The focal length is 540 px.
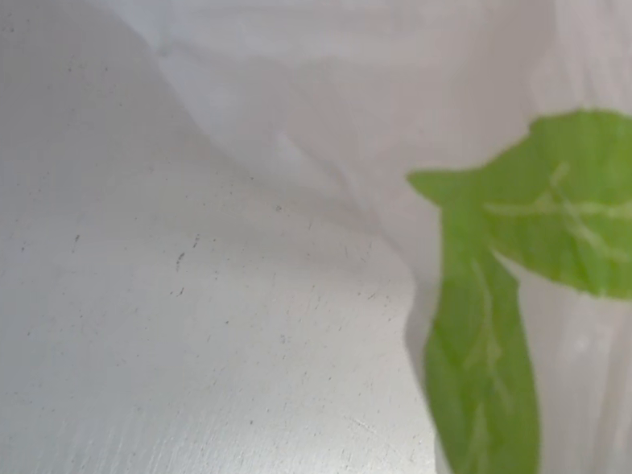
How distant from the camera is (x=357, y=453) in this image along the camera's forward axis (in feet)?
0.92

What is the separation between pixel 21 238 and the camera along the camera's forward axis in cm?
28.1

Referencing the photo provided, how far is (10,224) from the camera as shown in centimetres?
28.1

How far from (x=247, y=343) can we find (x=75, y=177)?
0.318 feet

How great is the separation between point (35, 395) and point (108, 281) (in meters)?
0.05

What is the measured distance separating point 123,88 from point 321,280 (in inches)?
4.60

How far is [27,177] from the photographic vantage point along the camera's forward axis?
0.925ft

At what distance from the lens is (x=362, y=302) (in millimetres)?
282

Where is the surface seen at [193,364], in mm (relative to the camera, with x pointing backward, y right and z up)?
(-280, -47, -52)

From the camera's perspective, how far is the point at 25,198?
0.28 m

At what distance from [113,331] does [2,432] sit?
1.87 inches

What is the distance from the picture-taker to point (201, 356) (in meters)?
0.28

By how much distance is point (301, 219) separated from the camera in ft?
0.93

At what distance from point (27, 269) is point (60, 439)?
66 mm

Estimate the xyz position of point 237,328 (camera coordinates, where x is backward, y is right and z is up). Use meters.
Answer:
(-0.281, -0.030, -0.038)

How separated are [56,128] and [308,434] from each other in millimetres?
165

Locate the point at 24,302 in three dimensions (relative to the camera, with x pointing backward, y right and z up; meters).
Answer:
(-0.281, -0.107, -0.022)

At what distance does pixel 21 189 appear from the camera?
0.28m
